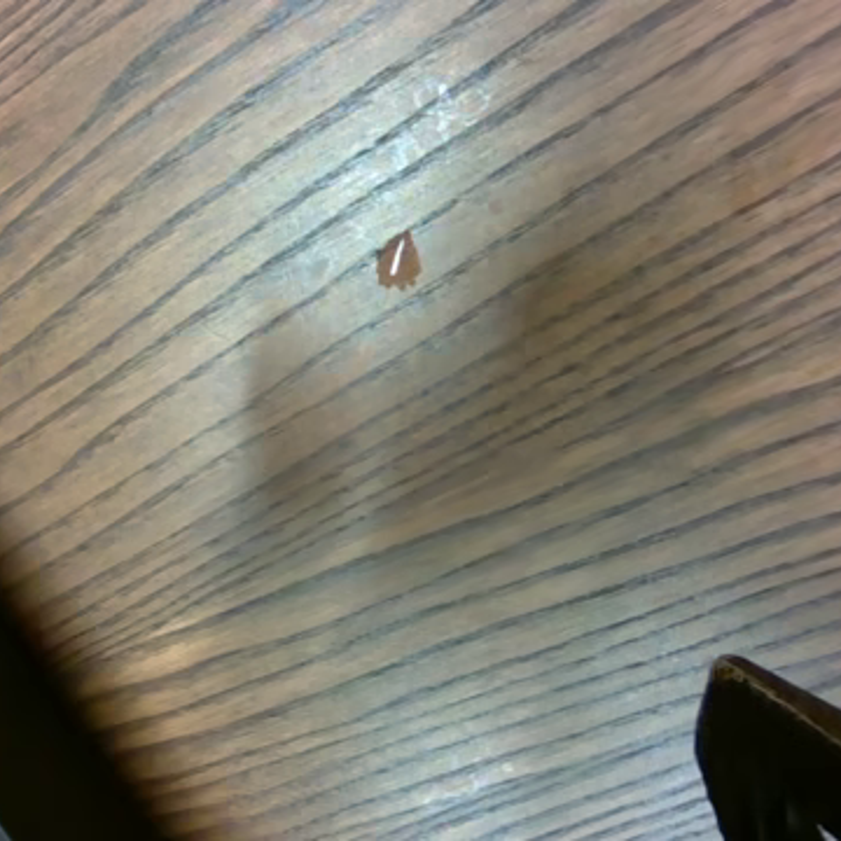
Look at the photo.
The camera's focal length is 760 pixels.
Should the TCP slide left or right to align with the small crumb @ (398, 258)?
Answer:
Right.
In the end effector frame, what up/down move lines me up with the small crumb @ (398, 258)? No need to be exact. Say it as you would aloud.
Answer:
Thirty-six millimetres up.
